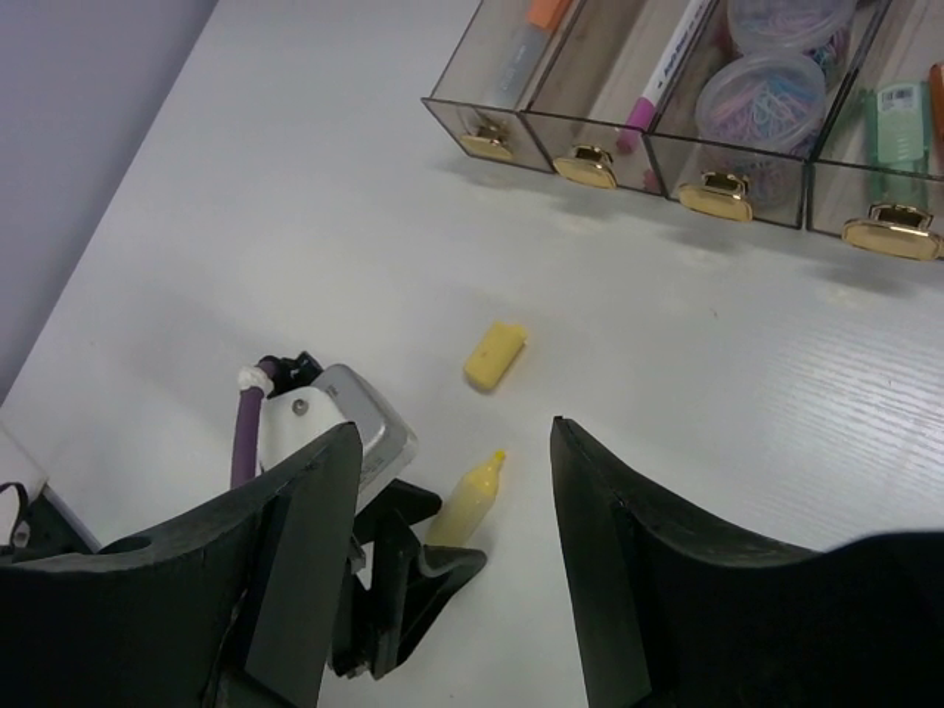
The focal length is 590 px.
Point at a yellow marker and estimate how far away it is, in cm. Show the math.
Location: (469, 502)
Edge pixels: (453, 490), (488, 513)
Span in the image = √((488 - 453)² + (513 - 490)²) = 42 px
Actual span ≈ 2.5 cm
Depth = focal length · actual span / span in the image = 590 · 2.5 / 42 = 35.1 cm
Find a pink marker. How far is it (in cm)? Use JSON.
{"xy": [643, 111], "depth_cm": 36.5}
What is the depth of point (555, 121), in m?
0.329
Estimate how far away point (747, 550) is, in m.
0.066
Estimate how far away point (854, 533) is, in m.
0.261
